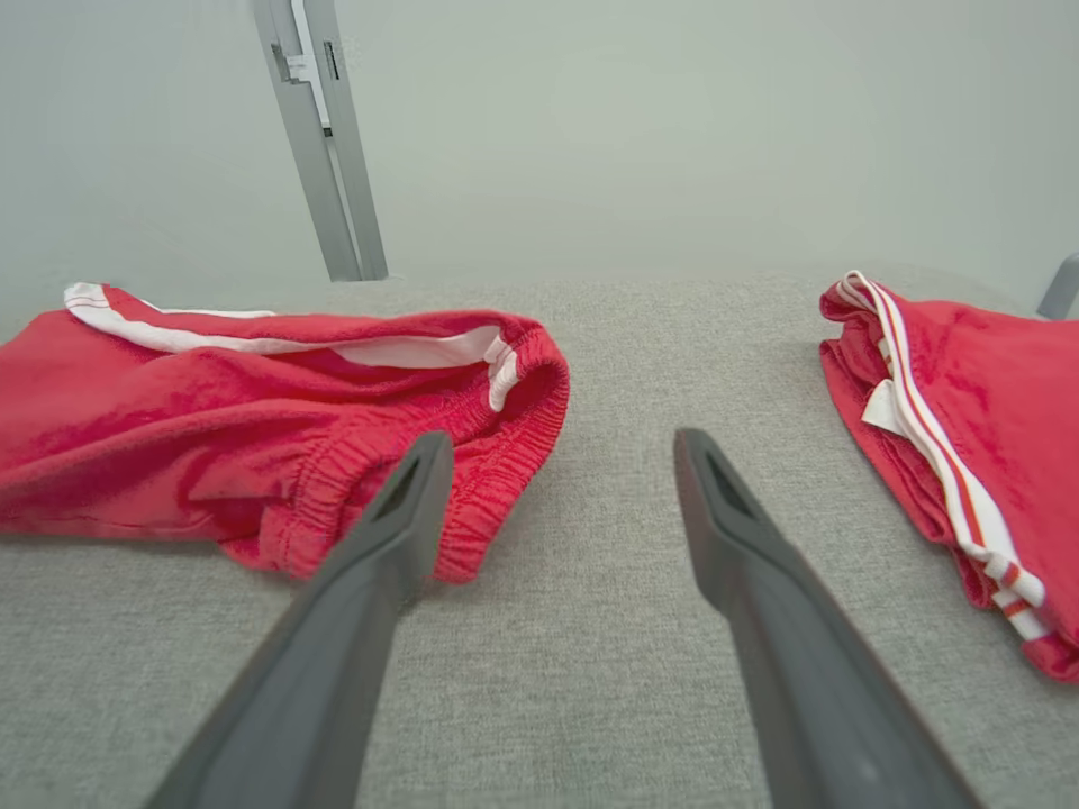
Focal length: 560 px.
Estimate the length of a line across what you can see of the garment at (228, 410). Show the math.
Physical span ≈ 9.6 cm
Opposite edges: (219, 548), (235, 311)
Apparent span = √((235 − 219)² + (548 − 311)²) = 238 px
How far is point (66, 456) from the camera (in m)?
0.18
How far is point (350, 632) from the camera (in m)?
0.07
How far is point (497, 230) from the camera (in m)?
0.69
